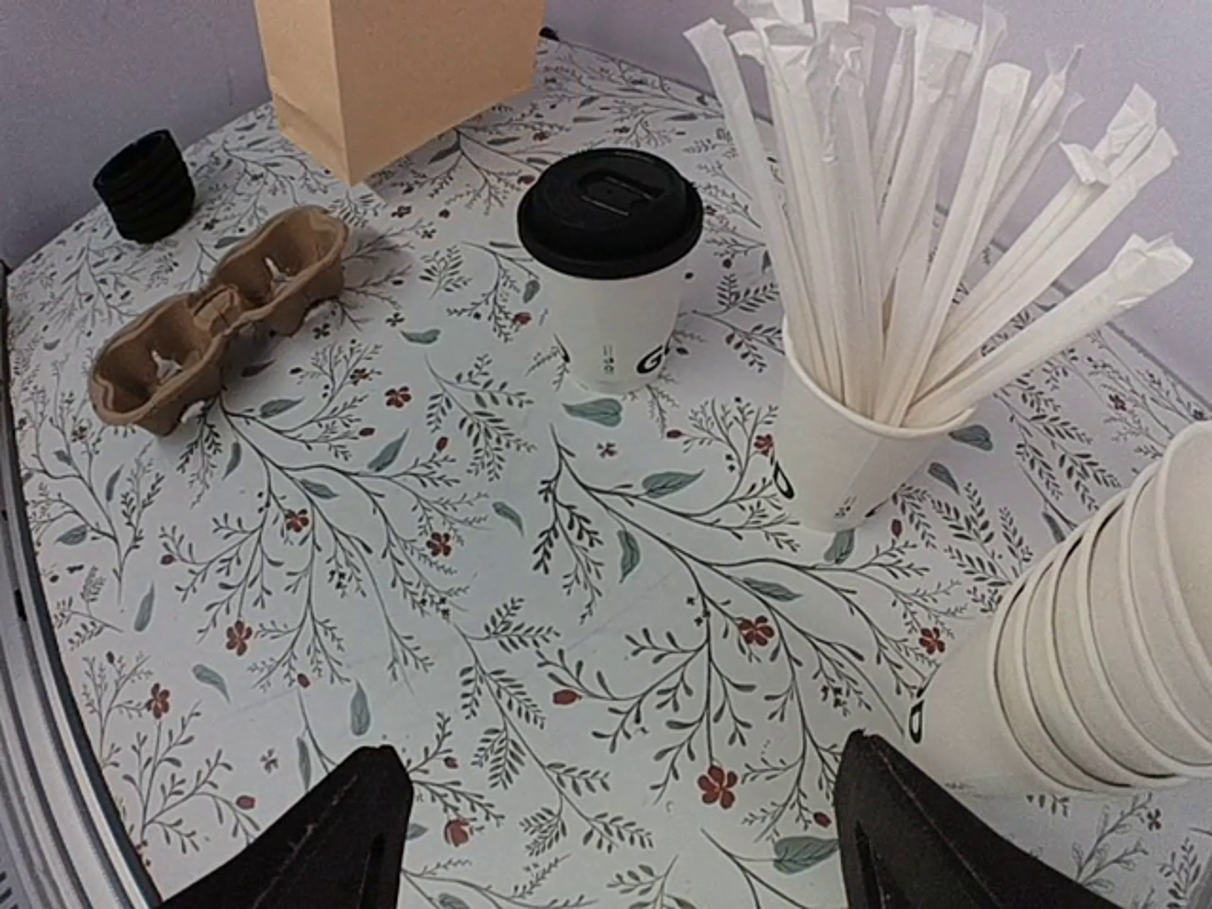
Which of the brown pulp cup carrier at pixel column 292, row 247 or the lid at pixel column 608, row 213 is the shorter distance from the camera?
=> The lid.
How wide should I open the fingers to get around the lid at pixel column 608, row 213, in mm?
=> About 85 millimetres.
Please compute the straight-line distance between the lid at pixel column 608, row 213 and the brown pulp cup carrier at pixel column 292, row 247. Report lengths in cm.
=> About 28.7 centimetres.
